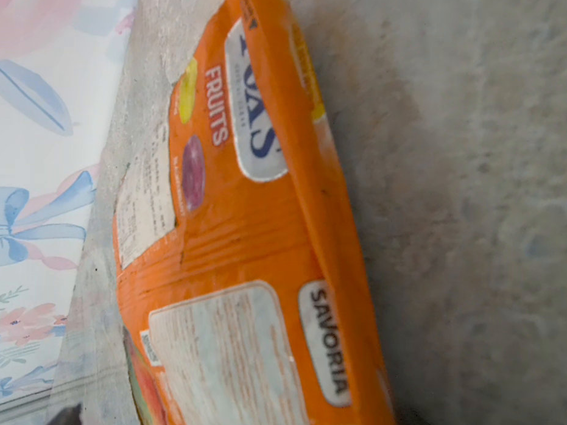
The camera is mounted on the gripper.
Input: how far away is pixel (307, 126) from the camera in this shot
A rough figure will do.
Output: 86mm.
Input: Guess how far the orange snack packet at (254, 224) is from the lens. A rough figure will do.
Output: 89mm.
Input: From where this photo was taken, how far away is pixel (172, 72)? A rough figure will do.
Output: 184mm.
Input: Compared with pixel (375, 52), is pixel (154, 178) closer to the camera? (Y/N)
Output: N.
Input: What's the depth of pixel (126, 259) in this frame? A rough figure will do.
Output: 144mm.
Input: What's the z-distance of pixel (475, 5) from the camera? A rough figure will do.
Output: 79mm.
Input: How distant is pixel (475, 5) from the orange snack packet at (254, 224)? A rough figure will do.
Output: 58mm.
